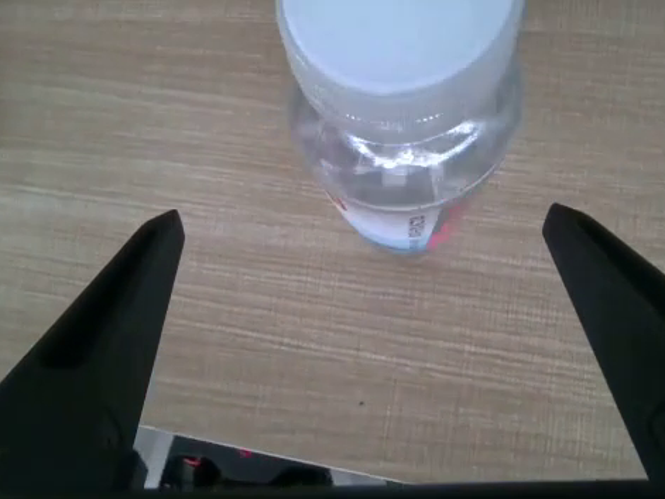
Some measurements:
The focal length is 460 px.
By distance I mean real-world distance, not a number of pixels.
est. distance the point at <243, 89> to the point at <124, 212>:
4.4 inches
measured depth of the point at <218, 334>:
11.0 inches
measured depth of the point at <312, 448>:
10.5 inches
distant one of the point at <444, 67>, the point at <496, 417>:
The point at <496, 417>
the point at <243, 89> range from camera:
11.6 inches
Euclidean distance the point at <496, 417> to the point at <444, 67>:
9.1 inches
